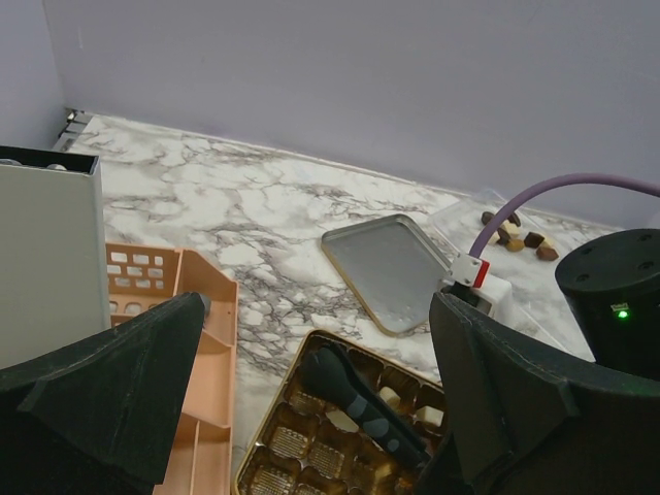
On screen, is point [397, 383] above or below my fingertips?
In the photo, point [397, 383] is below the fingertips.
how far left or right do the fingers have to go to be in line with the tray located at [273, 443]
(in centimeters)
Just about 5.0 centimeters to the left.
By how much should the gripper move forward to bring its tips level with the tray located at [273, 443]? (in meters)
Around 0.026 meters forward.
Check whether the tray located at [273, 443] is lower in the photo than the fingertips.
Yes.
